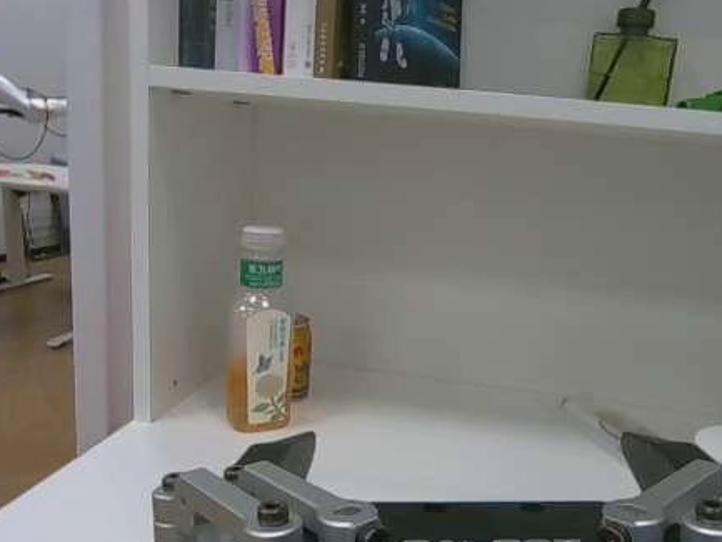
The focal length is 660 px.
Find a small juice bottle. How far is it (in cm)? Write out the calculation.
Position in the image: (260, 322)
Edges: (230, 328), (290, 330)
Apparent span = sqrt((290 - 230)^2 + (330 - 328)^2) = 60 px
True span ≈ 5.8 cm
Distance = focal length * true span / apparent span = 660 * 5.8 / 60 = 63.8 cm
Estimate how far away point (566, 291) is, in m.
0.817
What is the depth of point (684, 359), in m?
0.814
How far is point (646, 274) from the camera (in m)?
0.799
